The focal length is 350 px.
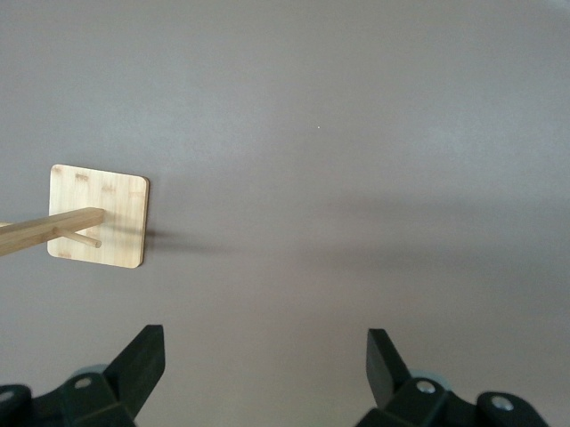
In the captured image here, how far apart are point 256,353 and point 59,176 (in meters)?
0.46

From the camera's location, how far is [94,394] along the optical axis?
0.10 metres

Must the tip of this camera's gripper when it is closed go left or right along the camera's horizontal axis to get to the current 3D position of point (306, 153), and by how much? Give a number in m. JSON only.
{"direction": "right", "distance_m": 0.042}

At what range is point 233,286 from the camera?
614 millimetres

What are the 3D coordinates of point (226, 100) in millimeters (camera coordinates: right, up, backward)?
(-100, 193, -565)

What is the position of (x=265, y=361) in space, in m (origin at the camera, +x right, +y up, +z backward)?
(-0.040, -0.266, -0.635)

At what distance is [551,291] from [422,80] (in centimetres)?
44.2

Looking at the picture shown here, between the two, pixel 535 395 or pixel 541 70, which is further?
pixel 535 395

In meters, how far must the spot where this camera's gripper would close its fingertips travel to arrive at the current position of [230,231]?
0.45

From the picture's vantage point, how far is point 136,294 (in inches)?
24.26

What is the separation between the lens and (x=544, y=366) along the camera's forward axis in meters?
0.64

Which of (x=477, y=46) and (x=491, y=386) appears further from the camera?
(x=491, y=386)

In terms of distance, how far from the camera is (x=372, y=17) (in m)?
0.55

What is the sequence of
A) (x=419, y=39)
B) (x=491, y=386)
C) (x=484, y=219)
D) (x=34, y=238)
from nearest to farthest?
(x=34, y=238), (x=419, y=39), (x=484, y=219), (x=491, y=386)

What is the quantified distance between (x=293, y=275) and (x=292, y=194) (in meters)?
0.14

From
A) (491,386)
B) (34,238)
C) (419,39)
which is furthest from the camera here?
(491,386)

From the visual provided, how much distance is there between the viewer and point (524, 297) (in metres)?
0.62

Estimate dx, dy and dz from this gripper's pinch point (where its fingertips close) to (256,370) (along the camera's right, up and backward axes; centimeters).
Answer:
(-4.7, -22.2, -47.3)

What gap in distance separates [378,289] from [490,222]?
22.5 centimetres

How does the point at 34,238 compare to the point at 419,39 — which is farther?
the point at 419,39

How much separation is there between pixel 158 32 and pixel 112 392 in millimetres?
588

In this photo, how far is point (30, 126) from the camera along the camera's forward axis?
0.57 m

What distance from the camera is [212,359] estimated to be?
2.083 feet

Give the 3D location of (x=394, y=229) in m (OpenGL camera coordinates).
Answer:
(0.184, -0.022, -0.598)

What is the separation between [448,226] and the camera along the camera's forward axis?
59.7 centimetres

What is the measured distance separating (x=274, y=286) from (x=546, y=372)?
1.744ft

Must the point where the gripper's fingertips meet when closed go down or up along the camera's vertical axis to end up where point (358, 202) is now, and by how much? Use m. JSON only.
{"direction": "up", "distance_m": 0.088}
